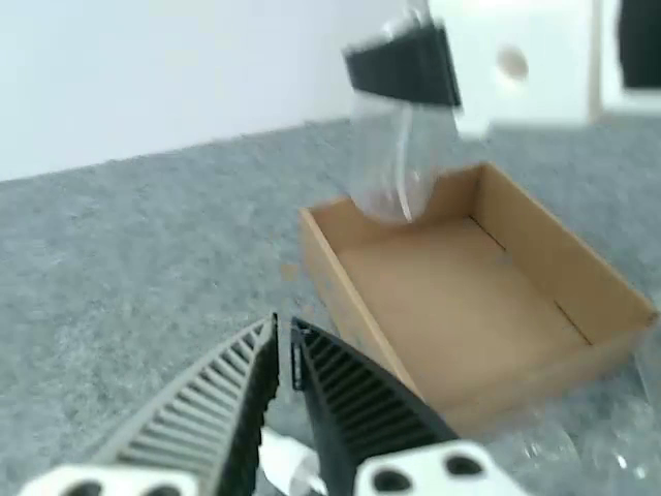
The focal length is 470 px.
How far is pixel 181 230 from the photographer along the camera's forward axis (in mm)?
420

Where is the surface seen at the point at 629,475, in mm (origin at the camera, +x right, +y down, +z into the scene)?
(170, 127, 258)

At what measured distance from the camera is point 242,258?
0.402 meters

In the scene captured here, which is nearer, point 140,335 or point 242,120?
point 140,335

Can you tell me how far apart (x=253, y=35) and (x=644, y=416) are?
1.505ft

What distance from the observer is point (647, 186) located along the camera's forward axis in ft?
1.421

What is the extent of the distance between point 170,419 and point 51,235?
38.3 cm

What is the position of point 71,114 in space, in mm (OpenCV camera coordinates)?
(-251, -132, 474)

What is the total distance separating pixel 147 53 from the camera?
1.509 ft

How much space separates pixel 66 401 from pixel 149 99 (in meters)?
0.308

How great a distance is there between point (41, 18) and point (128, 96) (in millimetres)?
98

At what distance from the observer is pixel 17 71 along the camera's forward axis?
0.431m

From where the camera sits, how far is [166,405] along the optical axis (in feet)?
0.318

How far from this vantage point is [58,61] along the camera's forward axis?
438mm

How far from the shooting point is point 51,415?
31.6 cm

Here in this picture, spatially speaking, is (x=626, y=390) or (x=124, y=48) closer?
(x=626, y=390)

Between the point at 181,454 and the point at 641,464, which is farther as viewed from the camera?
the point at 641,464
